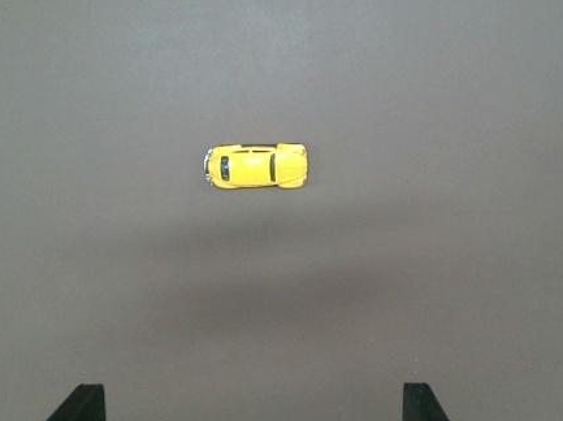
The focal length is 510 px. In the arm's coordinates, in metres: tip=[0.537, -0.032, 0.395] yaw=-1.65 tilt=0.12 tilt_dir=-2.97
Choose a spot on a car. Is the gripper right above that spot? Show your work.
Car: pixel (255, 166)
Going straight down, the gripper lands at: (266, 187)
Offset right in the picture ~ -0.011 m
Offset up in the picture ~ 0.022 m
Picture right, in the arm's axes = (cos(yaw), sin(yaw)) = (cos(-1.65), sin(-1.65)) = (-0.079, -0.997)
Picture up, in the arm's axes = (-sin(yaw), cos(yaw)) = (0.997, -0.079)
Move = offset right * picture right + offset up * picture up = -0.011 * (-0.079, -0.997) + 0.022 * (0.997, -0.079) = (0.023, 0.009) m
Target = tip + move = (0.537, -0.032) + (0.023, 0.009) = (0.560, -0.023) m
Distance to move = sqrt(0.023**2 + 0.009**2) = 0.025 m
Lined up (within 0.02 m)? 0.025 >= 0.02, so no
